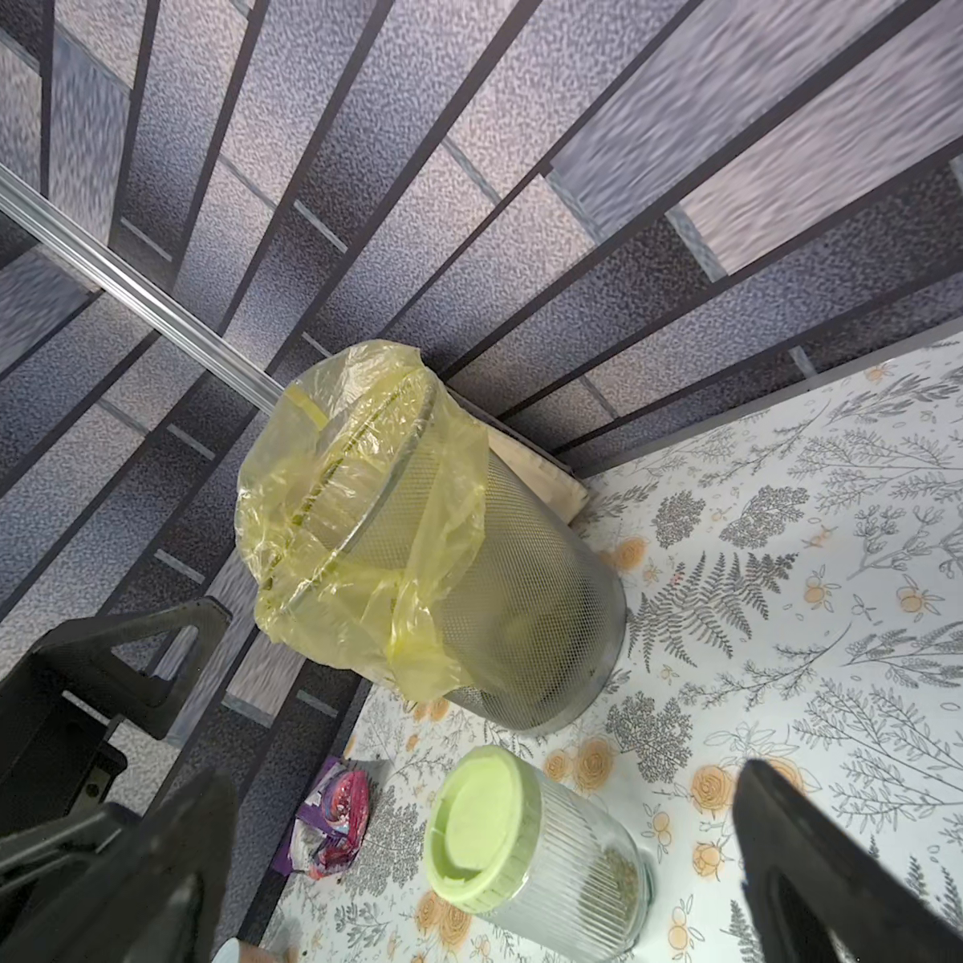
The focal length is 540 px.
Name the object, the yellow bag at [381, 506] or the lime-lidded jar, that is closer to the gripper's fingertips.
the lime-lidded jar
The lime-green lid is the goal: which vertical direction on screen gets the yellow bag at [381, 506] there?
down
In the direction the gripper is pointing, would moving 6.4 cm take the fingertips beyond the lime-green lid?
no
